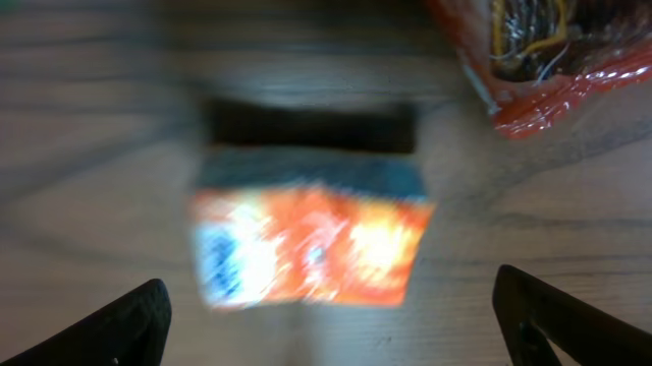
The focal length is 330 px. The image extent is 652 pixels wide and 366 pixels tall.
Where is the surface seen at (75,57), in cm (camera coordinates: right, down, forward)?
(-7.5, -3.8, 10.0)

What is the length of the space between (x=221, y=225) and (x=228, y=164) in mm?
20

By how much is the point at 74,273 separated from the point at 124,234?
40 mm

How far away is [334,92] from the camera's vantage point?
4.17 inches

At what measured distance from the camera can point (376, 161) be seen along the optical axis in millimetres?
115

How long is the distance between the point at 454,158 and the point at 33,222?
17.0 centimetres

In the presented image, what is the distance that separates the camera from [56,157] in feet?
0.39

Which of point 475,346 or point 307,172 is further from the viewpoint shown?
point 475,346

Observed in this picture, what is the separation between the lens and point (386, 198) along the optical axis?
9.9 centimetres

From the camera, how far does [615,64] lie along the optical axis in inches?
3.25

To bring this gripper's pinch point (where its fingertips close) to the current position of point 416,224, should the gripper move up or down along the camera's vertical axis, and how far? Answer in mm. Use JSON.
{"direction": "up", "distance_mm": 22}

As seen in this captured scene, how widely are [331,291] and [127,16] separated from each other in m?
0.10

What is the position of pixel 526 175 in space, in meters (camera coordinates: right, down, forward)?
(0.077, -0.002, 0.124)

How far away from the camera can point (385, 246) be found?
0.10 m

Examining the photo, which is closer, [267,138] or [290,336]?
[267,138]

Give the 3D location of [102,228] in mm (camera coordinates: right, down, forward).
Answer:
(-92, 19, 137)

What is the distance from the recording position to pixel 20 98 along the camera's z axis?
0.11 metres

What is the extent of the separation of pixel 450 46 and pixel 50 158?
5.60 inches

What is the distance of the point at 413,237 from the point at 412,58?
0.06 m

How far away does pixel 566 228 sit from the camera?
0.454 ft

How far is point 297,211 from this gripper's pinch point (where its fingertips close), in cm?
2.7

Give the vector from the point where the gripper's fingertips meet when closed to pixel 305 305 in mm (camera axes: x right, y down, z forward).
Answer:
(-9, 27, 70)

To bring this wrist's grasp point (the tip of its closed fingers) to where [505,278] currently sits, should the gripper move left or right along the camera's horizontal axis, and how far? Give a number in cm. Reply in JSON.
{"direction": "right", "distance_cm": 5.0}

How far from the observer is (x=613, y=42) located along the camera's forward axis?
0.250ft

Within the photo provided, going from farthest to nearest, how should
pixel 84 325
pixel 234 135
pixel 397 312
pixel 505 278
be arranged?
1. pixel 397 312
2. pixel 234 135
3. pixel 505 278
4. pixel 84 325

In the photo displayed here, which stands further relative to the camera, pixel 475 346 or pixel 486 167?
pixel 475 346

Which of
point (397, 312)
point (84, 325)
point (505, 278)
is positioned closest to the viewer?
point (84, 325)
